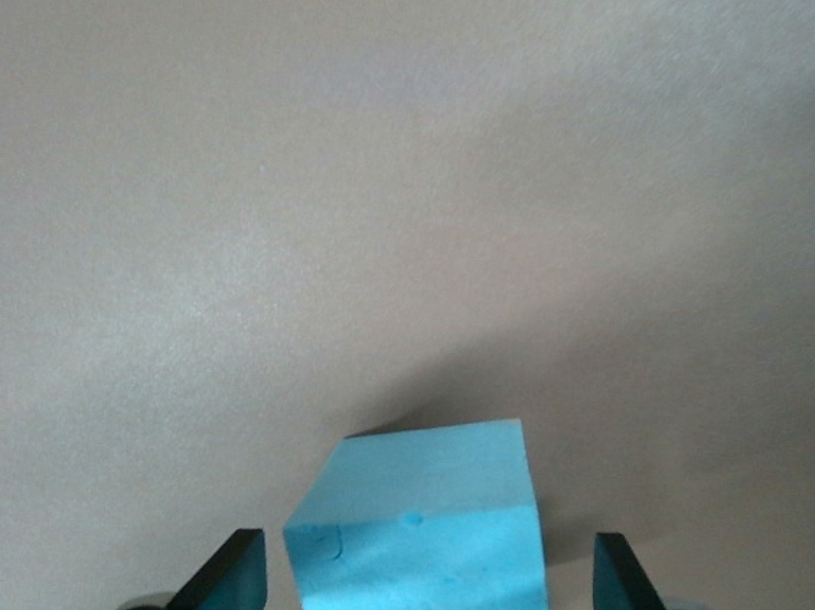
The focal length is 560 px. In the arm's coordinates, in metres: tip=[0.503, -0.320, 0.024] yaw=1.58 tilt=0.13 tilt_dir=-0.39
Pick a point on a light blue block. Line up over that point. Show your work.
Light blue block: at (414, 541)
Going straight down, the gripper lands at: (431, 560)
Error right in the image ≈ 0.001 m
Error up in the image ≈ 0.026 m
Image right, in the arm's axes = (cos(yaw), sin(yaw)) = (cos(1.58), sin(1.58)) = (-0.009, 1.000)
Image up, in the arm's axes = (-sin(yaw), cos(yaw)) = (-1.000, -0.009)
Move = error right · image right + error up · image up = 0.001 · (-0.009, 1.000) + 0.026 · (-1.000, -0.009) = (-0.026, 0.001) m
New position = tip + move = (0.503, -0.320) + (-0.026, 0.001) = (0.477, -0.319) m
Distance to move = √((-0.026)² + 0.001²) = 0.026 m
Lined up already (within 0.02 m)? 0.026 ≥ 0.02, so no
